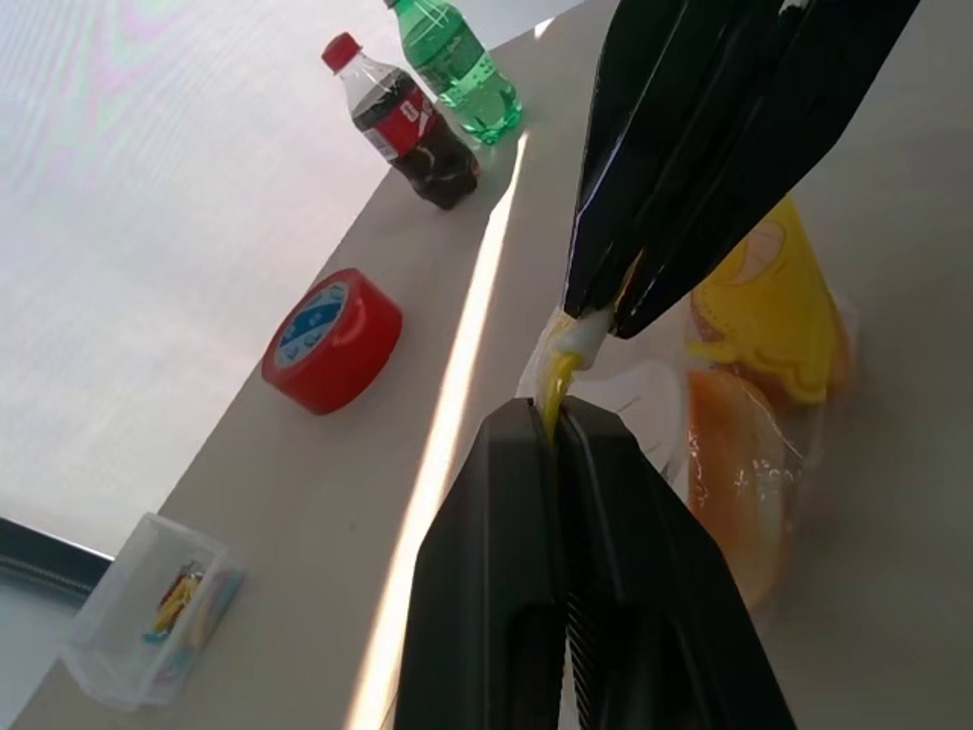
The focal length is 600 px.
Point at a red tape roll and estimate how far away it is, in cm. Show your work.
Pixel: (336, 341)
Endpoints: (289, 396), (378, 290)
Size in the image = √((378 − 289)² + (396 − 290)²) = 138 px
Physical size ≈ 10.4 cm
Distance from the camera = focal length × physical size ÷ size in the image = 600 × 10.4 ÷ 138 = 45.2 cm
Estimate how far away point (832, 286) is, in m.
0.24
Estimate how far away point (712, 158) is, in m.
0.08
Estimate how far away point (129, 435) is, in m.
0.75
